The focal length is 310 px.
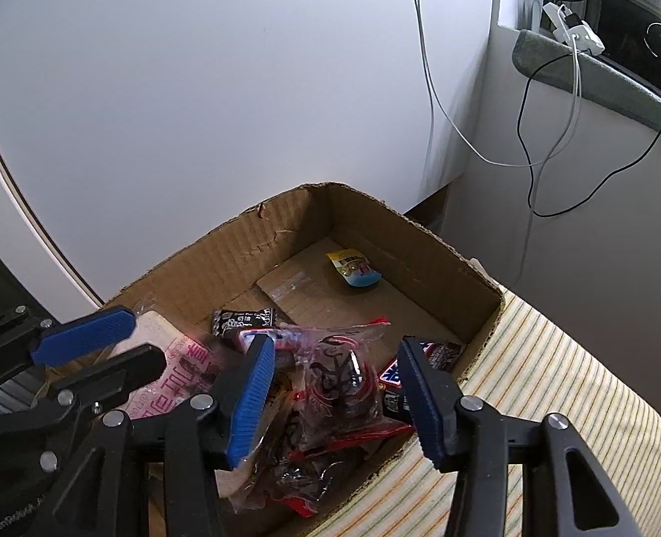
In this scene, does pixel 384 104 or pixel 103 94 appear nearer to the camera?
pixel 103 94

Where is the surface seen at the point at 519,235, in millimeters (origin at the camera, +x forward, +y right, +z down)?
(516, 368, -64)

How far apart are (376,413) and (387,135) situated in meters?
0.324

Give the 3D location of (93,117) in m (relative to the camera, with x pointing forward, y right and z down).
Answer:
(0.134, -0.152, -0.095)

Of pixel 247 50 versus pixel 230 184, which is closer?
pixel 247 50

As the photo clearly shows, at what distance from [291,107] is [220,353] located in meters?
0.205

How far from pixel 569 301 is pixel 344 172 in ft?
1.689

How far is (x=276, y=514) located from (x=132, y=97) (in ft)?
0.886

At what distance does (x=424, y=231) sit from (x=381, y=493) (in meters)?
0.164

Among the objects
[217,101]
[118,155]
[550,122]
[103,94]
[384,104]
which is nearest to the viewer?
[103,94]

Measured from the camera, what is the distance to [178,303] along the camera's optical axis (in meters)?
0.199

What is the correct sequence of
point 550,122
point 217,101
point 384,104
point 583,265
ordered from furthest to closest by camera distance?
point 583,265 → point 550,122 → point 384,104 → point 217,101

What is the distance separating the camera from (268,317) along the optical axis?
21.5cm

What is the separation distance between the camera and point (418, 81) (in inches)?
12.51

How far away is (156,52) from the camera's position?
0.450 ft

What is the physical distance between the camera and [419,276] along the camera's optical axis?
0.212 m

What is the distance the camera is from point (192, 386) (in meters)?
0.144

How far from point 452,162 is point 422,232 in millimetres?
389

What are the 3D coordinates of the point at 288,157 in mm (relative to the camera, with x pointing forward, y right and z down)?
(272, -39, -103)

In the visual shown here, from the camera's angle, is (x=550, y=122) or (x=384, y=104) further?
(x=550, y=122)

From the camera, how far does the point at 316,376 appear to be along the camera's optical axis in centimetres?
12.2

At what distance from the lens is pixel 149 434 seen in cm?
6.3

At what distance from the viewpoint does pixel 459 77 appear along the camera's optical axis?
0.363 meters
